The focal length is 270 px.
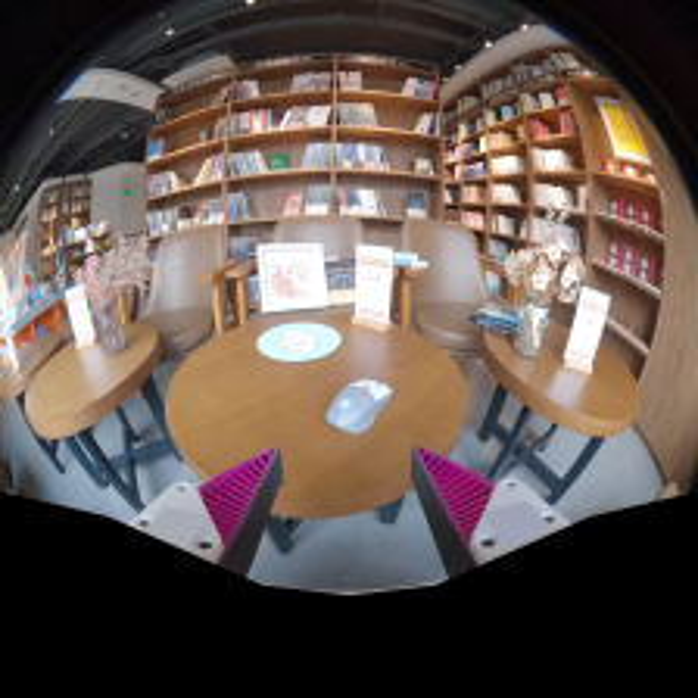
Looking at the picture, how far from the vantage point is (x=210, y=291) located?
122.0cm

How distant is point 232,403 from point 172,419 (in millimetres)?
111

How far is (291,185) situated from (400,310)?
1.728 metres

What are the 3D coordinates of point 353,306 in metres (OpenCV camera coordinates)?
(0.019, -0.175, 1.154)

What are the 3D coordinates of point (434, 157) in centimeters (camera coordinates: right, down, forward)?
(73.8, -164.7, 184.2)

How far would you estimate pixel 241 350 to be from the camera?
591 millimetres

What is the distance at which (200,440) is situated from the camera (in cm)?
34.1

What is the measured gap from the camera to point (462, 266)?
1.292 m

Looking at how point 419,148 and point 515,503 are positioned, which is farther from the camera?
point 419,148

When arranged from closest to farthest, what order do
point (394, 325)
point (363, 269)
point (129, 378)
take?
1. point (129, 378)
2. point (363, 269)
3. point (394, 325)

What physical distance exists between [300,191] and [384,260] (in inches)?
74.51

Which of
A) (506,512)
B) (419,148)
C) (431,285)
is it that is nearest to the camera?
(506,512)

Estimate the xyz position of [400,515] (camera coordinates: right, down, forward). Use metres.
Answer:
(0.152, 0.500, 0.692)

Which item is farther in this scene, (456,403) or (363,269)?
(363,269)

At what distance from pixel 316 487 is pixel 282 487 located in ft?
0.136

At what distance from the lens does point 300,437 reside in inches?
14.45

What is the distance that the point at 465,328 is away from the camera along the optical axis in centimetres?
97.9

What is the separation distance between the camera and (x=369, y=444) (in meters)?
0.361

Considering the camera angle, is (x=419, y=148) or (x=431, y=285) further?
(x=419, y=148)

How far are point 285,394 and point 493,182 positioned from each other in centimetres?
343.2

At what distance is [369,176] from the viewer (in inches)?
78.46

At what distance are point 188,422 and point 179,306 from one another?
1.080 metres

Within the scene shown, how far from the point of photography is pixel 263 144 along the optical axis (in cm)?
176.5
